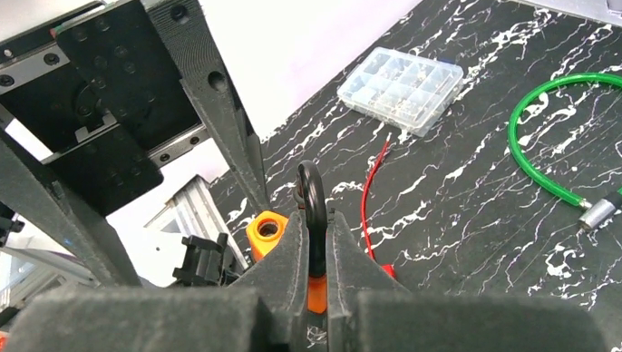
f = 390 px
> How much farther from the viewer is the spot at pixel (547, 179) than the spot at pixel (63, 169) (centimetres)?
31.4 centimetres
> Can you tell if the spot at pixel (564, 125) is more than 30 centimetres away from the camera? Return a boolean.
true
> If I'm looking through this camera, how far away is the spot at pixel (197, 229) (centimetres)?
79.5 centimetres
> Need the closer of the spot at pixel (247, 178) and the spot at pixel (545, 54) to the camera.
the spot at pixel (247, 178)
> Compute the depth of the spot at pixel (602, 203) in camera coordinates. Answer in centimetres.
45.4 centimetres
